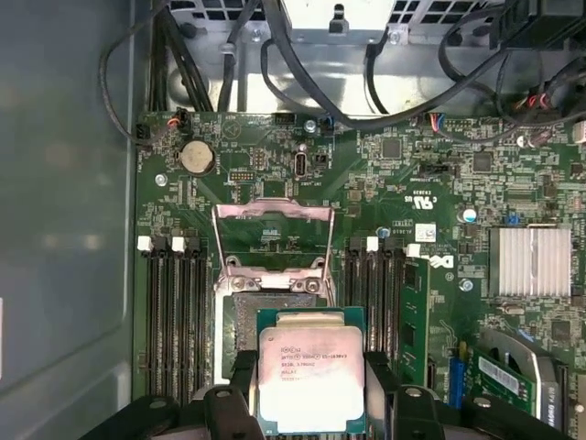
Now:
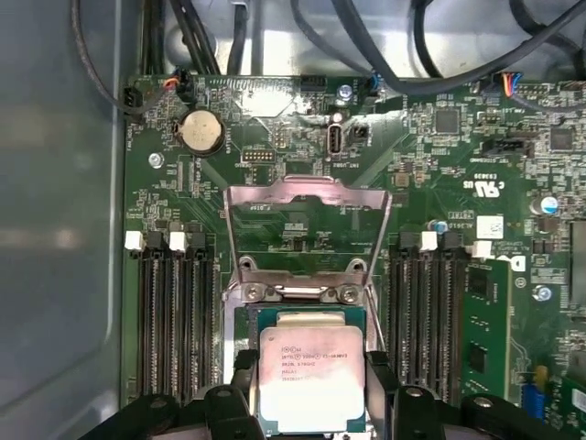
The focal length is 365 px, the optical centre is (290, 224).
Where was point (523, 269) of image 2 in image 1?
[451, 265]
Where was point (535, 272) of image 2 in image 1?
[461, 268]
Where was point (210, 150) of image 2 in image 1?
[203, 172]
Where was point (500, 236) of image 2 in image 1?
[433, 239]
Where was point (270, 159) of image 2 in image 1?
[251, 179]
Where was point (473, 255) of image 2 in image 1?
[407, 255]
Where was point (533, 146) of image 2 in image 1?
[459, 168]
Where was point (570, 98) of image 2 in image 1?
[489, 130]
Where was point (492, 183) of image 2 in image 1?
[427, 198]
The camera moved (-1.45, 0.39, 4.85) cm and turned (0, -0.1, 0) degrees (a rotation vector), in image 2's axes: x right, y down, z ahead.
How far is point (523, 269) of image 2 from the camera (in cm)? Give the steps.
In image 1: (451, 265)
Lens distortion: small
Without the rotation = (451, 265) rotated by (0, 0.1, 0) degrees = (452, 265)
Parallax in x = 452 - 523 = -71 px
Pixels from centre = 452 - 290 = 162 px
Depth = (focal length * move right - pixels from centre * move ahead) / parallax = (365 * (-1.45) - 162 * 4.85) / (-71) = (-529.25 - 785.7) / (-71) = -1314.95 / (-71) = 18.5 cm
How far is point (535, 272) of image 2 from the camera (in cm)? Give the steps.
In image 1: (461, 268)
Lens distortion: small
Without the rotation = (461, 268) rotated by (0, 0.1, 0) degrees = (462, 268)
Parallax in x = 462 - 535 = -73 px
Pixels from centre = 462 - 290 = 172 px
Depth = (focal length * move right - pixels from centre * move ahead) / parallax = (365 * (-1.45) - 172 * 4.85) / (-73) = (-529.25 - 834.2) / (-73) = -1363.45 / (-73) = 18.7 cm
